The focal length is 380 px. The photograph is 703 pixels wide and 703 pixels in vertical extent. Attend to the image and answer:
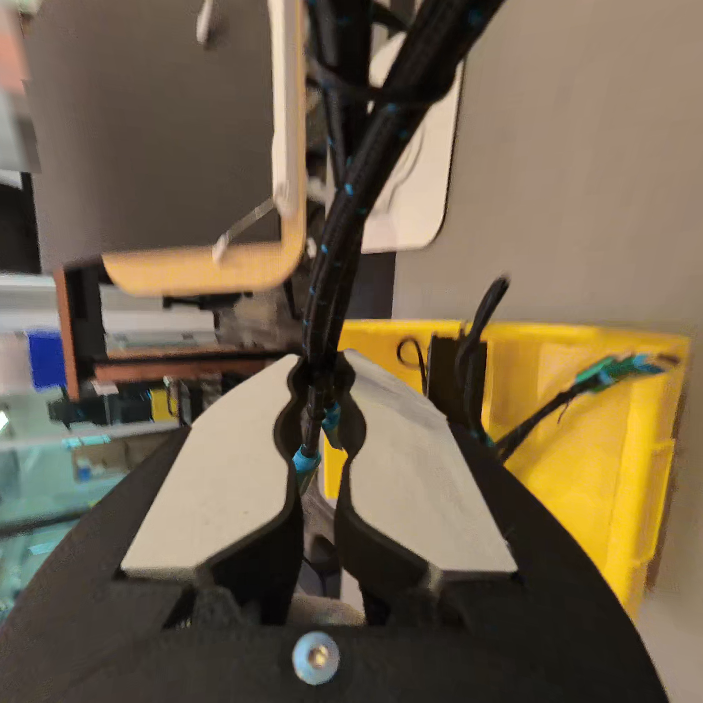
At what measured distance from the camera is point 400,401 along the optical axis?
102 mm

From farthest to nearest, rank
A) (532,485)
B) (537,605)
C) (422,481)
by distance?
(532,485) > (422,481) > (537,605)

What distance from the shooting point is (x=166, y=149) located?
0.392m

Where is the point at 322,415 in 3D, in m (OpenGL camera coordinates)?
(-0.011, -0.024, -0.136)

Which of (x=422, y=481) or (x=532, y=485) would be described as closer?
(x=422, y=481)

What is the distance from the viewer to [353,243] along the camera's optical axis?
8.8 cm

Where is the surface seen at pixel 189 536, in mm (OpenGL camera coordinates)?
(-29, -33, -62)

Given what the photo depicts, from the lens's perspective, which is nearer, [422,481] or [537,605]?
[537,605]

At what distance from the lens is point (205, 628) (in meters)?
0.047

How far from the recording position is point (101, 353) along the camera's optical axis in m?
1.411

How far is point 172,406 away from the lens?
11.129 feet

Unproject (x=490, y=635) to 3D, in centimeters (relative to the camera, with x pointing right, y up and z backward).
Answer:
(1.9, -4.1, -5.2)

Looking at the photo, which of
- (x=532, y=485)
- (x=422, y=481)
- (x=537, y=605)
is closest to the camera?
(x=537, y=605)

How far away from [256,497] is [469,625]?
0.136 ft

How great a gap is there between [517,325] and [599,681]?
0.221 m

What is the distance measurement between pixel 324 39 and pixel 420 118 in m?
0.019

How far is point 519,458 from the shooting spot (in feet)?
1.177

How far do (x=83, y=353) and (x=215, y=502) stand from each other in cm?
163.1

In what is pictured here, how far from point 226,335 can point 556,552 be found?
3921 millimetres

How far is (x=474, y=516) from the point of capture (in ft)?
0.232

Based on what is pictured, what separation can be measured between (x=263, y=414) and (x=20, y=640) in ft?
0.194

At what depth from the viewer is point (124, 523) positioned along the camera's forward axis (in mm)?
64
